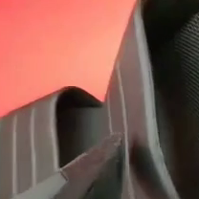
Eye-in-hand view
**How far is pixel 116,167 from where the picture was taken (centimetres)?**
Close to 8.8 cm.

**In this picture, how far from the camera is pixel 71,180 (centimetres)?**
It's about 7.1 cm away.

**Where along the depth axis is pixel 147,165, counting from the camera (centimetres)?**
Pixel 147,165 sits about 10.7 cm away.

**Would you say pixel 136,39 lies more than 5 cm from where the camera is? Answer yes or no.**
Yes

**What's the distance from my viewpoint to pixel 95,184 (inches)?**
It's roughly 2.8 in from the lens.

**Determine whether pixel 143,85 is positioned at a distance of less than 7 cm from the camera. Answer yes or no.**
No

